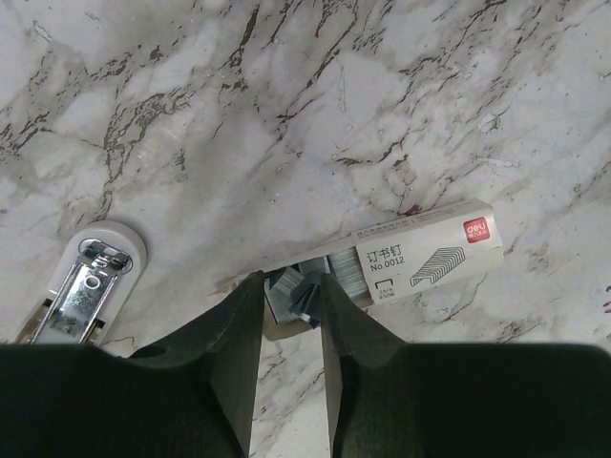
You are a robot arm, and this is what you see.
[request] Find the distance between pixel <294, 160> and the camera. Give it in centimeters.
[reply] around 14.5cm
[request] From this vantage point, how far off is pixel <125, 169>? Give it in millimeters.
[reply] around 138mm
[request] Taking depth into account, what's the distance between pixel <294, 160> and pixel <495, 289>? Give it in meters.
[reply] around 0.118m
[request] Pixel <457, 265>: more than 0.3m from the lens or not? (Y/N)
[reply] N
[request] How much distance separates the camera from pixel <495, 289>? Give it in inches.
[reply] around 7.2in
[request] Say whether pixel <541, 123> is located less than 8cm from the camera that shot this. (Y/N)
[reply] N
